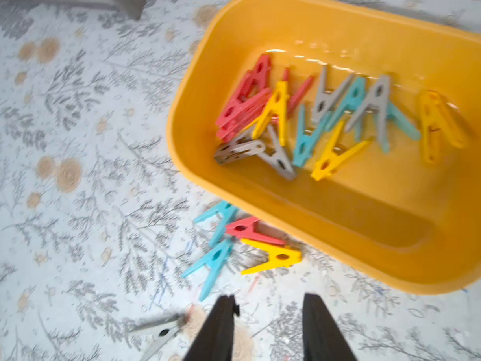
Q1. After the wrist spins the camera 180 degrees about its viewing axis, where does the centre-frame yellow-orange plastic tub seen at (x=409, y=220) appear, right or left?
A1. Left

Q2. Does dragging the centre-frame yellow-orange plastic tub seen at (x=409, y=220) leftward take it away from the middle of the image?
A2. No

